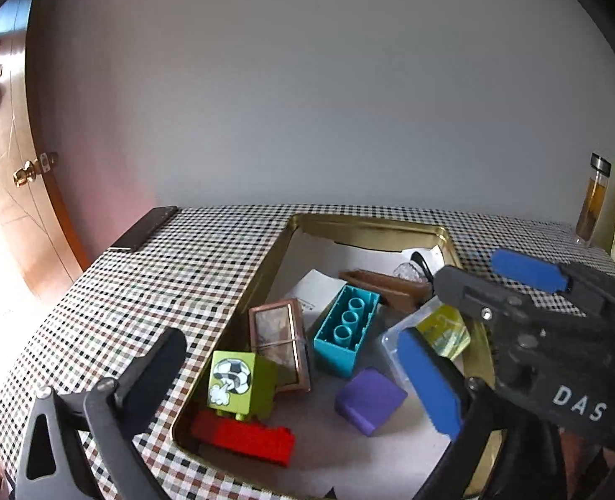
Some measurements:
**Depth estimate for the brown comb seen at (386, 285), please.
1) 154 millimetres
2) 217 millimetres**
2

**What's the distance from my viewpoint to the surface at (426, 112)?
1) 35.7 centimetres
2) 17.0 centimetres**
1

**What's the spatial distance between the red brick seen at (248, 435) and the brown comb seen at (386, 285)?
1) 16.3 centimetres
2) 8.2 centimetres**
1

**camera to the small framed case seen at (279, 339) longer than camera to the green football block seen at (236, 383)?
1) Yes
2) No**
1

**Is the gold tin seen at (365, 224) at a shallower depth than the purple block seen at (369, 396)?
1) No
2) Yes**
1

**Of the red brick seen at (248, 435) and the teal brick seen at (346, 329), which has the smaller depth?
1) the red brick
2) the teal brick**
1

